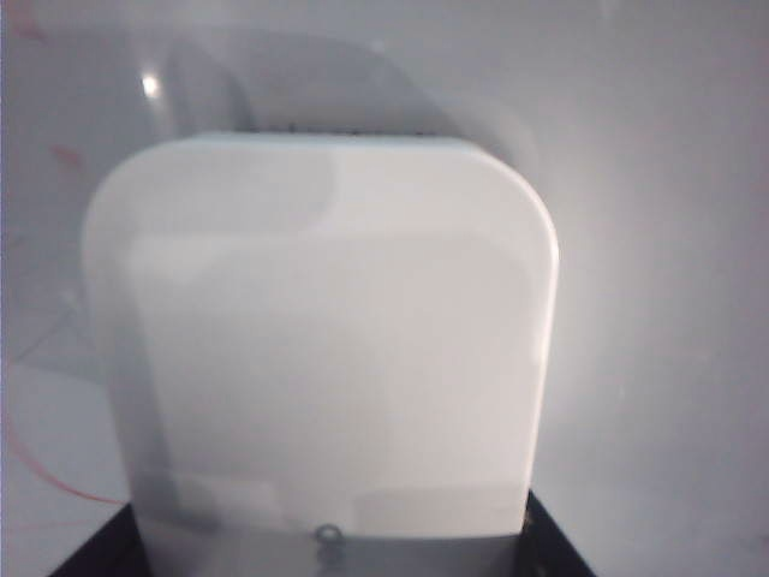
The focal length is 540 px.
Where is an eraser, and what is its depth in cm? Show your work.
Location: (325, 335)
Edges: (100, 355), (547, 355)
Size in the image = 547 - 100 = 447 px
True size ≈ 6.3 cm
Distance = focal length · true size / size in the image = 540 · 6.3 / 447 = 7.6 cm
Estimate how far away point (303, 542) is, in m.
0.085
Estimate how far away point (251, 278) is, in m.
0.074
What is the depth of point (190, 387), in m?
0.078
